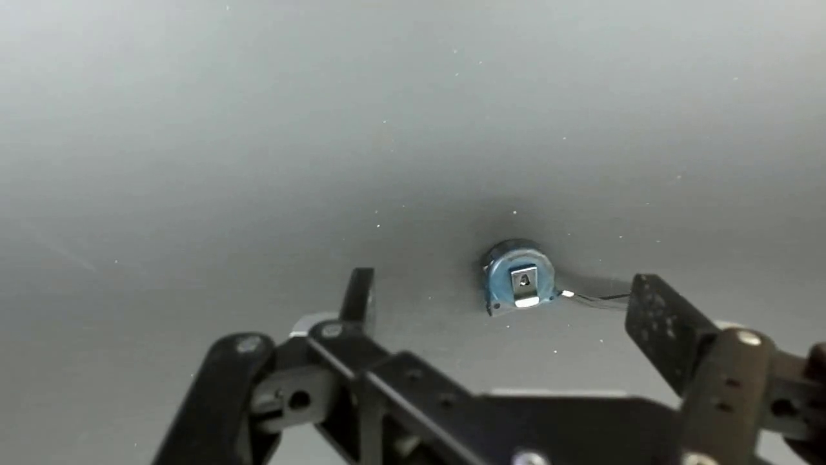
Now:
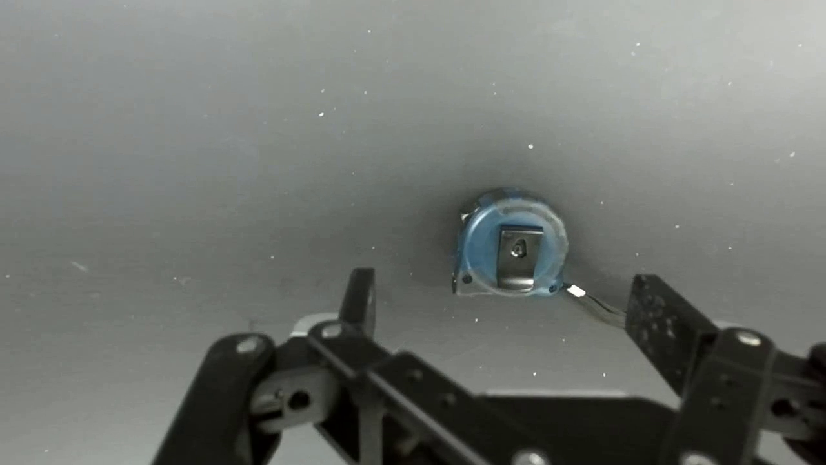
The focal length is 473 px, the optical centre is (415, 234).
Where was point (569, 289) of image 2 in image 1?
[562, 294]
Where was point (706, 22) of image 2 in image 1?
[604, 116]
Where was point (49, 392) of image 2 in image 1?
hidden
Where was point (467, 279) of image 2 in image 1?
[497, 305]
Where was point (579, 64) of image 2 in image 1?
[532, 158]
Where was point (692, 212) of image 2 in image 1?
[628, 226]
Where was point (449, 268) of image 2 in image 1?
[481, 299]
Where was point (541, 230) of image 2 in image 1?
[534, 265]
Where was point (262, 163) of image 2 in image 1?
[347, 263]
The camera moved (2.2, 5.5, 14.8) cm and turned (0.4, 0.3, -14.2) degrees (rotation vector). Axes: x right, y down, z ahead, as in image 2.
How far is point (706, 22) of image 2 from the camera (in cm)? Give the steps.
Match in image 1: (604, 116)
Lens distortion: small
With the camera's turn undone = (604, 116) rotated by (-0.4, -0.3, 14.2) degrees = (624, 169)
Parallax in y = 169 - 22 = 147 px
Pixels from centre = 169 - 234 = -65 px
Depth = (focal length · move down - pixels from centre · move ahead) / parallax = (473 · 5.5 - (-65) · 14.8) / 147 = (2601.5 - (-962)) / 147 = 3563.5 / 147 = 24.2 cm
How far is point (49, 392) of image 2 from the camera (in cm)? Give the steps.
Match in image 1: hidden, so can't triangulate
Estimated depth ≈ 34.5 cm
